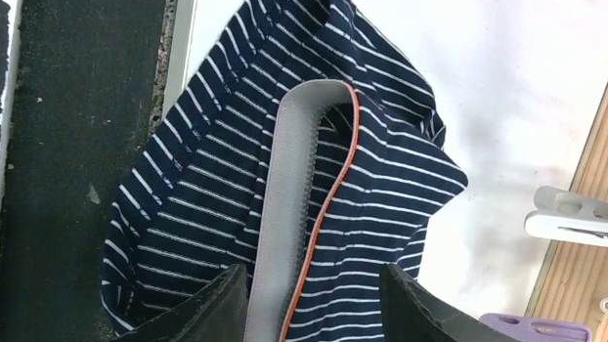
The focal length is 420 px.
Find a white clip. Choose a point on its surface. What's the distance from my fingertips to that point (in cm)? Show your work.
Where the fingertips would meet: at (312, 270), depth ≈ 15.0 cm
White clip: at (573, 217), depth ≈ 20.3 cm
Ahead = object depth − fingertip depth = 20.3 − 15.0 = 5.3 cm
Right of the fingertips ≈ 12.6 cm
Down from the fingertips ≈ -2.0 cm
Straight-line distance = √(ahead² + right² + down²) = √(5.3² + 12.6² + (-2.0)²) = 13.8 cm
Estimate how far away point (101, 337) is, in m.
0.156
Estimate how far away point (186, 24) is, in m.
0.143
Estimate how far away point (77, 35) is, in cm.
13.3
